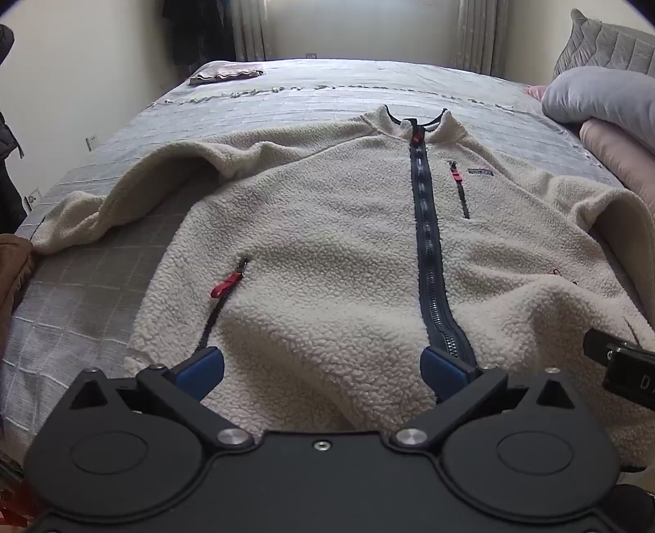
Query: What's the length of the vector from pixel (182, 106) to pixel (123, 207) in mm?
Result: 631 millimeters
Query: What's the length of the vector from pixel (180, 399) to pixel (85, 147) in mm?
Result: 1725 millimeters
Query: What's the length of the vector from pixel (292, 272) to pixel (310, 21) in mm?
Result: 2382 millimeters
